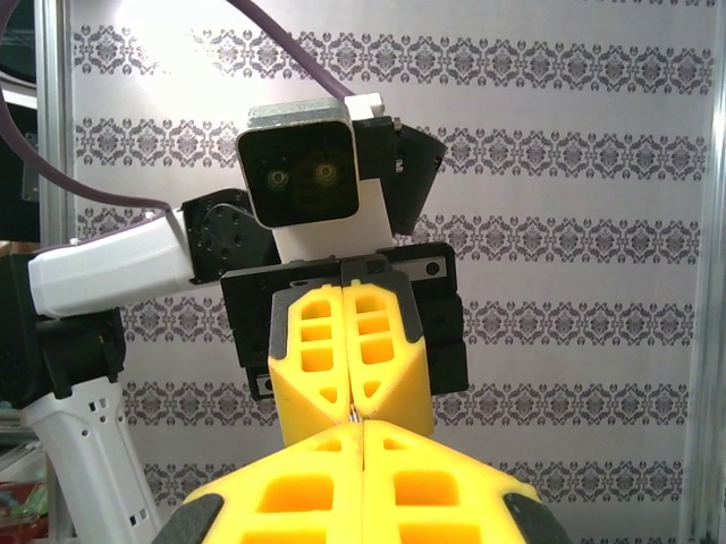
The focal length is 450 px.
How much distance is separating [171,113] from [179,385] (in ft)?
1.374

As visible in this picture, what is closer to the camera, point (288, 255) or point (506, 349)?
point (288, 255)

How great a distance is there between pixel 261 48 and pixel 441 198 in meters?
0.357

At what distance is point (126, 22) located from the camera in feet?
2.162

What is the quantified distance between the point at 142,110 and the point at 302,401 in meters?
0.689

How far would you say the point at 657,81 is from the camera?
0.700 meters

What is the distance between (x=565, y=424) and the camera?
2.413ft

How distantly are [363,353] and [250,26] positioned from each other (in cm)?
68.2

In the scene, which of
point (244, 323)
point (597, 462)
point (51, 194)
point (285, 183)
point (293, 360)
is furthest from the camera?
point (597, 462)

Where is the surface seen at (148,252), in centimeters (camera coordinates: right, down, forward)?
(-16.0, -1.8, 32.9)

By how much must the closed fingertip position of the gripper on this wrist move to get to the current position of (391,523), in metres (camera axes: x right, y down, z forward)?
(0.003, -0.003, -0.036)

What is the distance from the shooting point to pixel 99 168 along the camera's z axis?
2.207 ft

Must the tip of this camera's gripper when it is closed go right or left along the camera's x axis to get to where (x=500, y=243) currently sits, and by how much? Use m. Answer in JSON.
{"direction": "right", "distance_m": 0.217}

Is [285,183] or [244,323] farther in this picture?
[244,323]

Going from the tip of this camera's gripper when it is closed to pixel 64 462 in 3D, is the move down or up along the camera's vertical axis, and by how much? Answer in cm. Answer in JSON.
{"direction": "down", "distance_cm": 12.4}

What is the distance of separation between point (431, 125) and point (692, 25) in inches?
17.46

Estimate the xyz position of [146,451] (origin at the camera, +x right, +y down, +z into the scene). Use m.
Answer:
(-0.343, 0.277, 0.701)

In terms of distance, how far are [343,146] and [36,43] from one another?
71.8 cm

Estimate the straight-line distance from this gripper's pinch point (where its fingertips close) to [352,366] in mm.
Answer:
43

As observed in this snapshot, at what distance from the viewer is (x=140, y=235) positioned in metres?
0.331

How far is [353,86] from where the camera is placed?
67.9cm

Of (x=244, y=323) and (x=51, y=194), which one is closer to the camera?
(x=244, y=323)

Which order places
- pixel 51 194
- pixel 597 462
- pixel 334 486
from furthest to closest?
pixel 597 462, pixel 51 194, pixel 334 486

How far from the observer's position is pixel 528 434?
0.733 meters

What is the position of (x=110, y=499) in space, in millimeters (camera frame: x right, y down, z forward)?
(-218, 192, 380)

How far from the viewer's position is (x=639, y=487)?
0.749m

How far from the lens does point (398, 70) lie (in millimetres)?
680
